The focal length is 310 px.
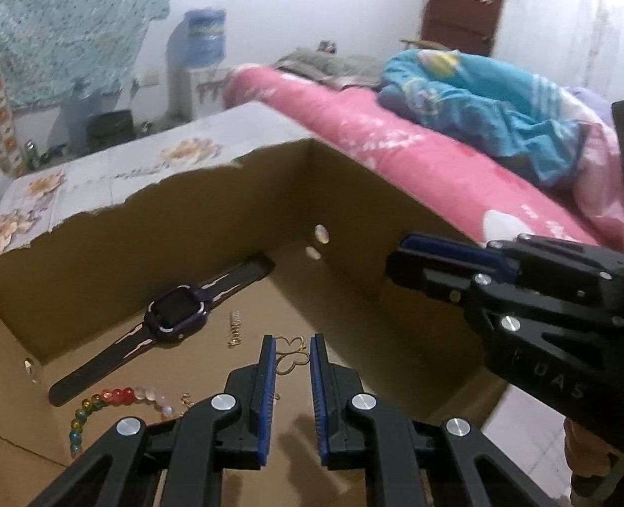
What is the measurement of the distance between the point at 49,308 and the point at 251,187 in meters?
0.187

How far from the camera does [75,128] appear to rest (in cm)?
133.7

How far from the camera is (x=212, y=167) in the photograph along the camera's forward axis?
0.676ft

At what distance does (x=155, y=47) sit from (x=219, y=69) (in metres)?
0.456

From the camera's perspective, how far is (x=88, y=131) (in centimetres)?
124.1

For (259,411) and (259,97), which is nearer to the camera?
(259,411)

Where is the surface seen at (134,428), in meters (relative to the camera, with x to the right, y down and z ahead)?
(-0.044, 0.044, 0.058)

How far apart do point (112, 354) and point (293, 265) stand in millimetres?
182

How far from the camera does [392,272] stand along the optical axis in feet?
0.470

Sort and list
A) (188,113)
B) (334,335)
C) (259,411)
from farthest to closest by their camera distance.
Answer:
(188,113), (334,335), (259,411)

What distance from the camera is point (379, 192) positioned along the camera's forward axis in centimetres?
21.8

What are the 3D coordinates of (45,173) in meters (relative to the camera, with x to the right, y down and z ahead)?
(-0.480, -0.156, 0.388)

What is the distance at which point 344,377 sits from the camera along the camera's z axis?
92mm

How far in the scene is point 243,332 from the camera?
0.234m

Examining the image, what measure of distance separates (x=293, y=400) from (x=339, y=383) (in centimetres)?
12.9

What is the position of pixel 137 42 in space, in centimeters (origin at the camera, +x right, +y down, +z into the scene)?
(-101.2, -129.2, 129.8)

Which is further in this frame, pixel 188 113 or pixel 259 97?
pixel 188 113

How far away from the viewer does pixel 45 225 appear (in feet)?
0.959

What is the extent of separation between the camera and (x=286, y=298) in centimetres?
26.4

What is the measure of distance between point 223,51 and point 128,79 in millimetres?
616

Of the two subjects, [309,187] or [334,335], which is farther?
[309,187]

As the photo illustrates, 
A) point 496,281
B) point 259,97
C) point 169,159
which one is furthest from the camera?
point 259,97

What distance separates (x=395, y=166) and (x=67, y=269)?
420 mm
